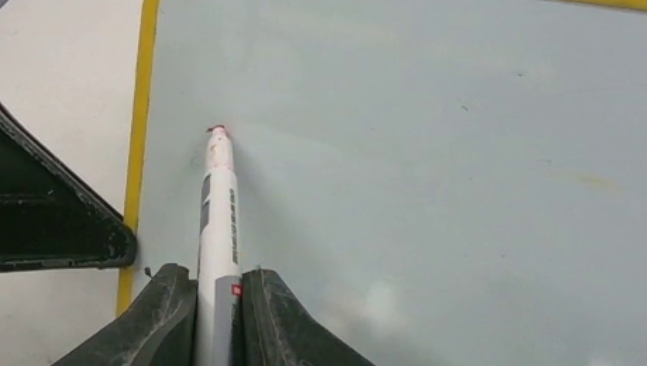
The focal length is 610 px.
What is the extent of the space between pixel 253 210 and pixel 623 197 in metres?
0.106

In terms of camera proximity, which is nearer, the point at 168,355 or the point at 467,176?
the point at 168,355

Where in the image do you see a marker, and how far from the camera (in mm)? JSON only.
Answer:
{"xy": [217, 220], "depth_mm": 148}

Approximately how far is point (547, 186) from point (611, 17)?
4.3 cm

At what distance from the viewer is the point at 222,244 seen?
139 mm

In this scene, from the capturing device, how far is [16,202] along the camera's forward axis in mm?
199

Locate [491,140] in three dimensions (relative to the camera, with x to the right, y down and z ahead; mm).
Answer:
(44, -11, 172)

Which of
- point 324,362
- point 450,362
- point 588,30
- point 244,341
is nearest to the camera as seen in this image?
point 324,362

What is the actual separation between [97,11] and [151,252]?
414 millimetres

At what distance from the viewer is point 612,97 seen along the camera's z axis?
16.0 cm

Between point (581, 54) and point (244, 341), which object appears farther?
point (581, 54)

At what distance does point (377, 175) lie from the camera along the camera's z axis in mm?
186

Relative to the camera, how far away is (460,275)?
0.183 metres

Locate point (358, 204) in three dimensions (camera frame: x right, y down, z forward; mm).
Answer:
(10, 7, 190)

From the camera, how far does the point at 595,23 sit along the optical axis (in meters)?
0.158

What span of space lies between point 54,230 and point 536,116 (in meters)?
0.158

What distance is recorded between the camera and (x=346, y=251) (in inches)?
7.67

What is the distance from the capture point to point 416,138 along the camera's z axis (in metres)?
0.180
